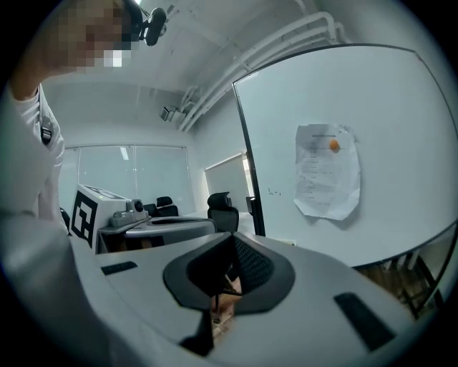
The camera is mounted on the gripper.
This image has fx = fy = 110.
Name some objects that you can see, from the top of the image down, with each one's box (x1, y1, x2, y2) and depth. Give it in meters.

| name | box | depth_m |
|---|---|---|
| projector | [160, 106, 186, 124] | 2.196 |
| whiteboard | [136, 146, 195, 216] | 2.104 |
| whiteboard | [205, 154, 249, 212] | 2.186 |
| black office chair | [208, 191, 239, 232] | 1.037 |
| black office chair | [157, 196, 179, 216] | 1.943 |
| black office chair | [144, 204, 161, 217] | 1.281 |

